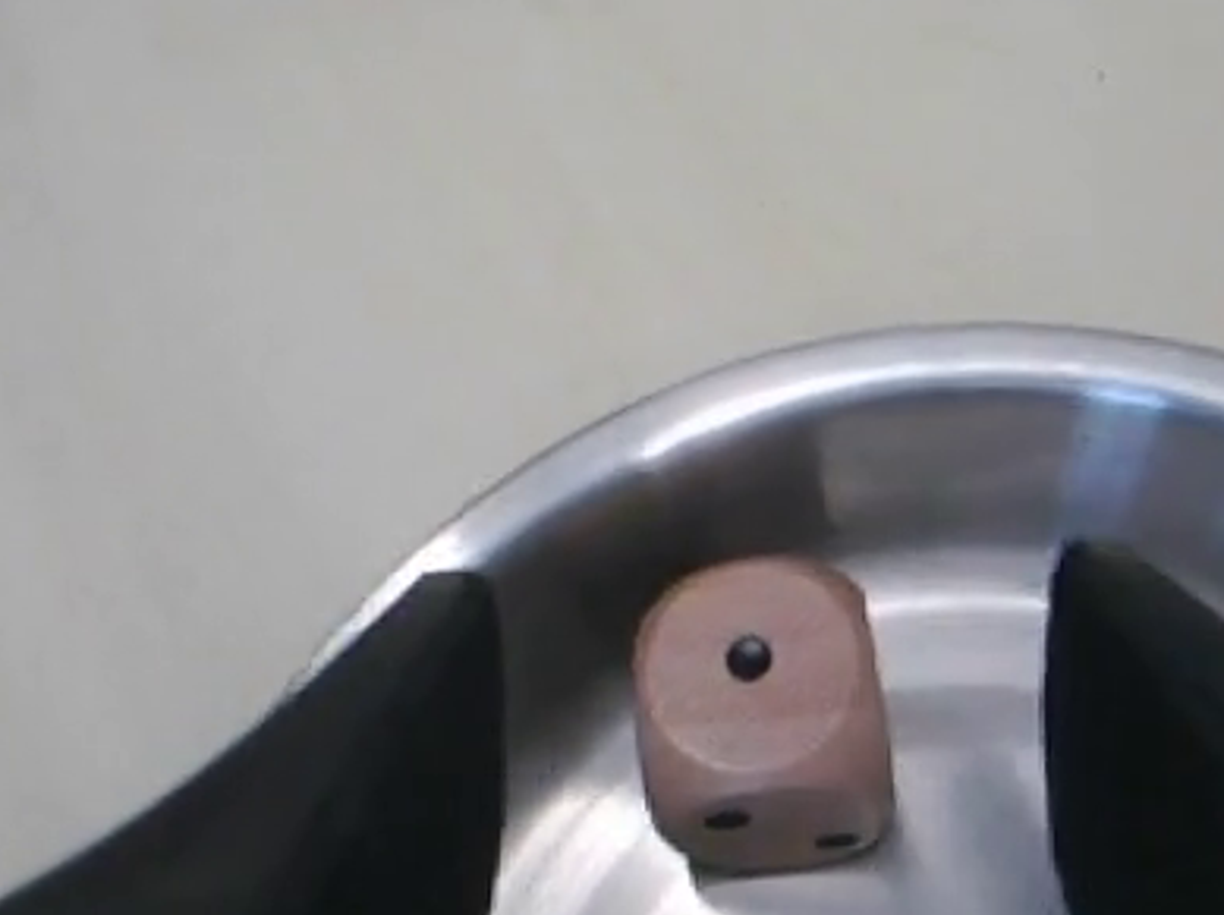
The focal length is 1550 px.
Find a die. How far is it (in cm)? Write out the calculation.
Pixel: (753, 661)
Endpoints: (737, 561), (781, 869)
Span in pixels = sqrt((781 - 737)^2 + (869 - 561)^2) = 311 px
Actual span ≈ 4.0 cm
Depth = focal length * actual span / span in pixels = 1550 * 4.0 / 311 = 19.9 cm
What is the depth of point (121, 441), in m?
0.247
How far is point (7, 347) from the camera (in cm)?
25.8
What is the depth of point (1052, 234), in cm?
25.2
